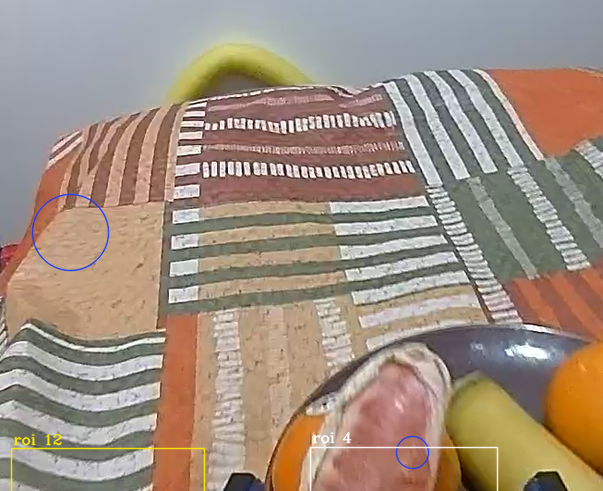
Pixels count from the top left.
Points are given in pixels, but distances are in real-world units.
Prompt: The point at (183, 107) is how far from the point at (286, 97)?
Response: about 103 mm

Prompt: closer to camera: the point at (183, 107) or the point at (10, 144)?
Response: the point at (183, 107)

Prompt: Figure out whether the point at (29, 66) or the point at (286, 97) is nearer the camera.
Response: the point at (286, 97)

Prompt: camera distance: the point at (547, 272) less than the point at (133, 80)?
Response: yes

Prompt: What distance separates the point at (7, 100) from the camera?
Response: about 1184 mm

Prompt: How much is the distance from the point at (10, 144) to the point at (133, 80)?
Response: about 344 mm

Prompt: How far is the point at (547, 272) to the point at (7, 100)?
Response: about 1255 mm

